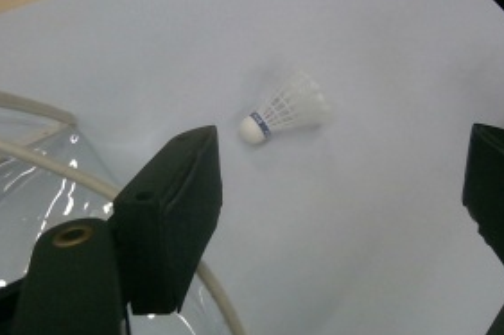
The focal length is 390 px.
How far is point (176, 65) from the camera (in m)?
0.367
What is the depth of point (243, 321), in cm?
30.4
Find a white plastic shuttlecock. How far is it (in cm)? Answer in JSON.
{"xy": [295, 106], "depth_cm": 34.5}
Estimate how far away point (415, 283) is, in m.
0.364
